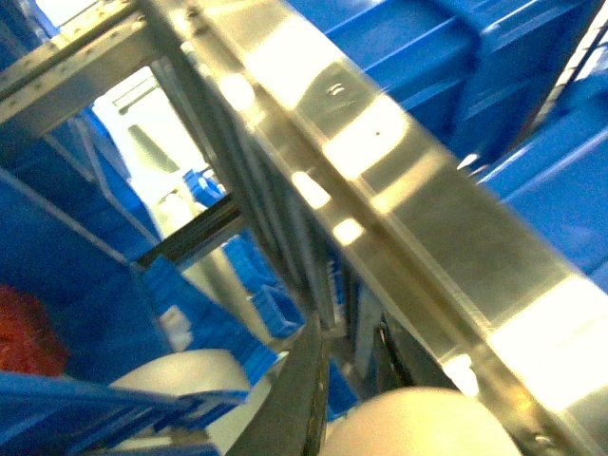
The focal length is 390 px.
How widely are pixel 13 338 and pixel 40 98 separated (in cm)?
35.9

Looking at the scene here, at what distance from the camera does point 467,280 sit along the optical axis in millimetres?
190

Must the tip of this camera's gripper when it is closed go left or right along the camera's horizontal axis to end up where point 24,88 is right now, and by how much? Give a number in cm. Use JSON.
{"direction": "left", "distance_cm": 42.0}

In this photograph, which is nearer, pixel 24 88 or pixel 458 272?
pixel 458 272

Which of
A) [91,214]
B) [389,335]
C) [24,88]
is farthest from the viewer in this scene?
[91,214]

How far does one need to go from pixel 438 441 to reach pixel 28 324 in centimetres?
74.6

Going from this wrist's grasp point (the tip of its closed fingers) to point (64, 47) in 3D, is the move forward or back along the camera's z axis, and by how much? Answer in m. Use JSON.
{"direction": "forward", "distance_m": 0.447}

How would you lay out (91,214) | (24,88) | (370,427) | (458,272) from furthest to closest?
(91,214) → (24,88) → (458,272) → (370,427)

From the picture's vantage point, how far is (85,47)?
553 millimetres

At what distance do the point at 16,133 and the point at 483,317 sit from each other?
0.675 m

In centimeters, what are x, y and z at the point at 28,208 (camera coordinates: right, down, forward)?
(-39.8, -3.9, 53.3)

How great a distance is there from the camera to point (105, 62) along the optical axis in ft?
1.848

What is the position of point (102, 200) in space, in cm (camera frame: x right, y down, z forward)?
(-45.4, -7.7, 82.1)

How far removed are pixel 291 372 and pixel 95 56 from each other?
0.638m

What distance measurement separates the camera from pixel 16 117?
0.546 metres

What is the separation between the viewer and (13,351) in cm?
56.1

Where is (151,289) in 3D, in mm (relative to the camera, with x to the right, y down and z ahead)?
(-325, 107, 769)

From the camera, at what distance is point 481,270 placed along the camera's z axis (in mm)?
191

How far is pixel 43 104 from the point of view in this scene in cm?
55.6

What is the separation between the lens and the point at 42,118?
571 mm

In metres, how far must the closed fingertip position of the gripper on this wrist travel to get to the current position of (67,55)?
0.644

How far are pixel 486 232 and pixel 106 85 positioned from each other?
0.612 m

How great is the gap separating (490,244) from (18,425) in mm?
367

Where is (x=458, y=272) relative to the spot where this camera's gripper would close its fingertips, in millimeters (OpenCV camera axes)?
(65, -5, 93)

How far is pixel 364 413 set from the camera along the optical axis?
0.069 metres

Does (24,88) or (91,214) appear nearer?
(24,88)

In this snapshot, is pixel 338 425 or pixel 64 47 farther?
pixel 64 47
